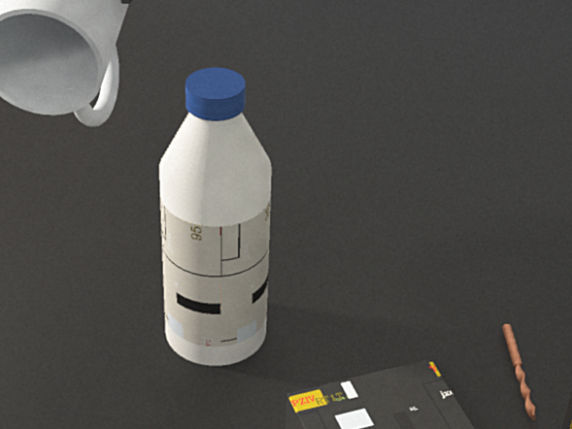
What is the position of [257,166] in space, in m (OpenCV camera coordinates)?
(-0.015, -0.025, 0.609)

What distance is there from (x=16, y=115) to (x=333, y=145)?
0.771 ft

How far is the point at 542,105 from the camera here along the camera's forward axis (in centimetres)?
90.2

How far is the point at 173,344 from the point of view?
2.230 feet

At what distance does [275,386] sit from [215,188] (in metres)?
0.130

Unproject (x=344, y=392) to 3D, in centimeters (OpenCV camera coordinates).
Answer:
(3.0, 9.3, 62.0)

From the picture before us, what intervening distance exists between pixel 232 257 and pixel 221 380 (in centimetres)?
8.1

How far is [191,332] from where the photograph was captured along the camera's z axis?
2.169 feet

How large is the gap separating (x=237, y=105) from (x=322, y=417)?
165mm

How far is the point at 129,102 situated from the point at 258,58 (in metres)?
0.118

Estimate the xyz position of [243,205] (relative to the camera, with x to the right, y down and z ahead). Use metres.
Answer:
(-0.022, -0.005, 0.608)

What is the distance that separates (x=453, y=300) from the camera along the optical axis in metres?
0.724

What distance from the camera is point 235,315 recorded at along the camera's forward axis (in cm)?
65.3

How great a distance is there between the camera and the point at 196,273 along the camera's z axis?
63.2cm

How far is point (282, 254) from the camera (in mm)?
753

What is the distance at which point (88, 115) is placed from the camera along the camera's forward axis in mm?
655

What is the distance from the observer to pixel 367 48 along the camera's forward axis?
3.153 ft
